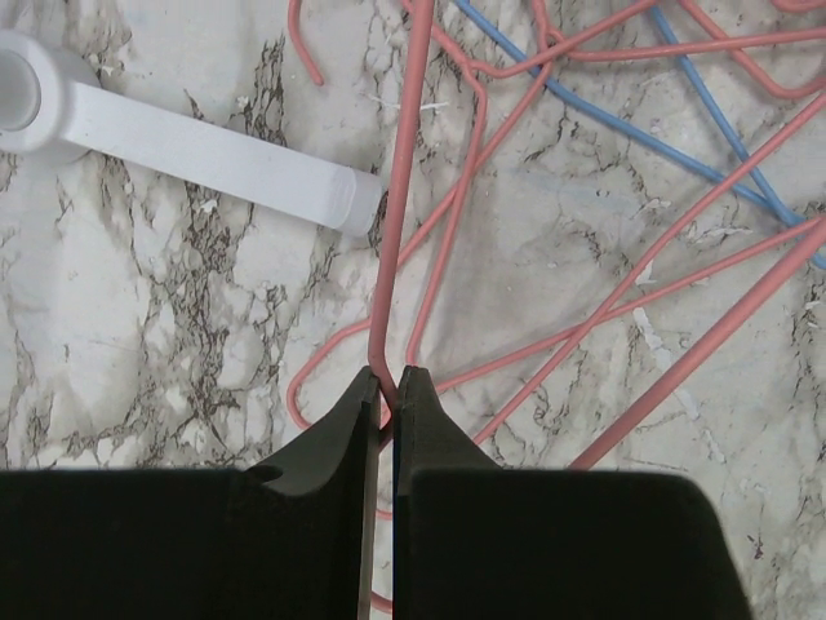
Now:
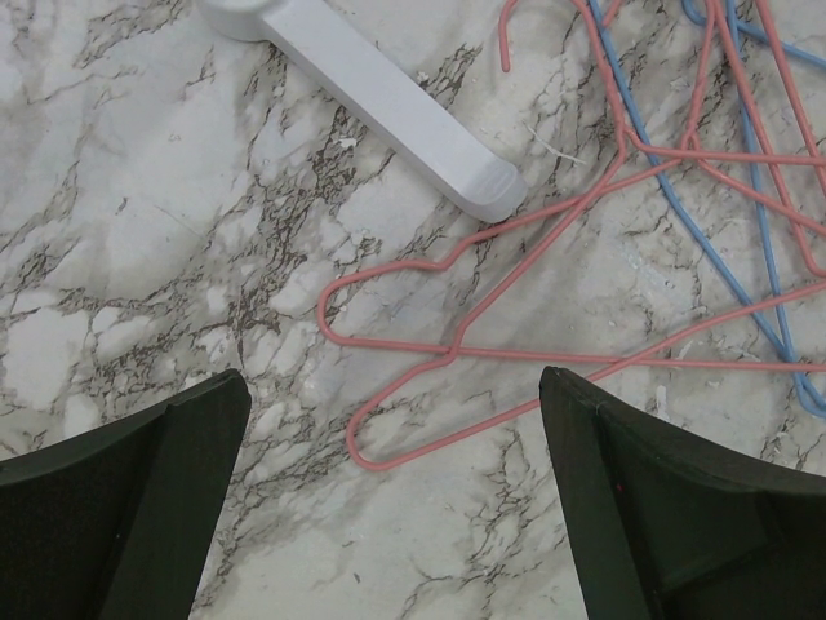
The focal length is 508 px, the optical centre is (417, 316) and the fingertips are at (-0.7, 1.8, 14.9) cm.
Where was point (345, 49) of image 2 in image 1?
[148, 126]
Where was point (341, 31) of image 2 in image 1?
[135, 111]
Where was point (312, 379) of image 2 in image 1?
[286, 435]
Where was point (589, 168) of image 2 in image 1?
[454, 107]
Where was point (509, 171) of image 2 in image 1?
[348, 181]
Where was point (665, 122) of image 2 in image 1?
[519, 5]
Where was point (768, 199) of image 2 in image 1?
[688, 45]
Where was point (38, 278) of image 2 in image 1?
[42, 437]
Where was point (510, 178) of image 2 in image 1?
[351, 189]
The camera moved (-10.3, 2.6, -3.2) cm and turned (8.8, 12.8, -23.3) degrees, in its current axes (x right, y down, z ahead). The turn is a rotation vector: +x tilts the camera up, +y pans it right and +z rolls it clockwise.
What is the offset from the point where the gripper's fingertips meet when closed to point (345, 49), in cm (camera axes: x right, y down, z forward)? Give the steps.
Same point in image 1: (148, 126)
Lens distortion: small
Corrected for the turn = (148, 126) rotated by (-8.8, -12.8, 23.3) degrees = (104, 71)
Shift in x = 104 − 345 = -241 px
Pixels from centre = 104 − 417 = -313 px
Depth = (focal length × move right − pixels from centre × move ahead) / shift = (508 × (-10.3) − (-313) × (-3.2)) / (-241) = (-5232.4 − 1001.6) / (-241) = -6234 / (-241) = 25.9 cm
Right of the camera = (x − centre x) × depth / focal length = (345 − 417) × 25.9 / 508 = -3.7 cm
Down from the camera = (y − centre y) × depth / focal length = (49 − 316) × 25.9 / 508 = -13.6 cm
Offset = (right, down, depth) − fingertips = (-3.7, -13.6, 25.9) − (-0.7, 1.8, 14.9) = (-3.0, -15.4, 11.0) cm
Between the fingers? no
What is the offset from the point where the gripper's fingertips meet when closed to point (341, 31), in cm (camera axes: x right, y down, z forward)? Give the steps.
Same point in image 1: (135, 111)
Lens distortion: small
Corrected for the turn = (135, 111) rotated by (-8.8, -12.8, 23.3) degrees = (97, 51)
Shift in x = 97 − 341 = -244 px
Pixels from centre = 97 − 417 = -320 px
Depth = (focal length × move right − pixels from centre × move ahead) / shift = (508 × (-10.3) − (-320) × (-3.2)) / (-244) = (-5232.4 − 1024) / (-244) = -6256.4 / (-244) = 25.6 cm
Right of the camera ≈ -3.9 cm
Down from the camera ≈ -14.5 cm
Offset = (right, down, depth) − fingertips = (-3.9, -14.5, 25.6) − (-0.7, 1.8, 14.9) = (-3.2, -16.3, 10.7) cm
Between the fingers? no
